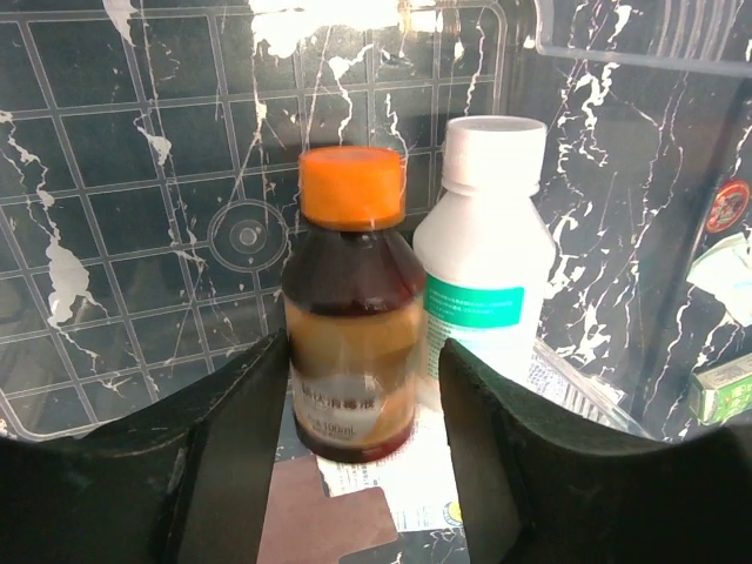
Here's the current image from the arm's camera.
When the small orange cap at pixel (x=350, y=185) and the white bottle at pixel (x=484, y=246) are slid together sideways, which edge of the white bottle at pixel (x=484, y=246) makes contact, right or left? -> left
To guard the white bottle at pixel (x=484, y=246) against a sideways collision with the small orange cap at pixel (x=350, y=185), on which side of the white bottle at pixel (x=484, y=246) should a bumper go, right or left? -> left
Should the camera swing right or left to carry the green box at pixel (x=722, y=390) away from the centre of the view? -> left
